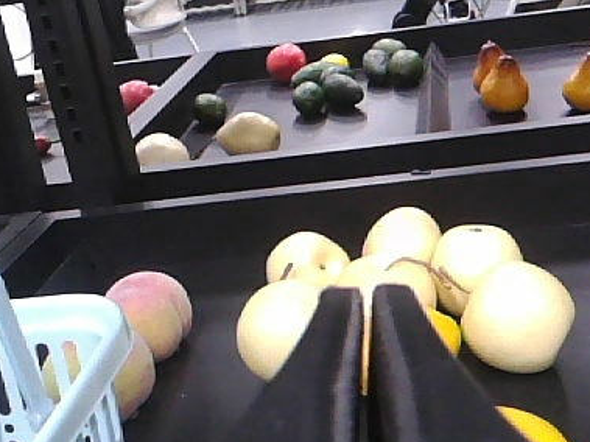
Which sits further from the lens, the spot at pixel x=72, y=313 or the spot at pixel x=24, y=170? the spot at pixel x=24, y=170
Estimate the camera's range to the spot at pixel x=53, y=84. 82.7 cm
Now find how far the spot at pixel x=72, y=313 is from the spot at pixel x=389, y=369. 40.8 cm
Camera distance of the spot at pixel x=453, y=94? 128.4 cm
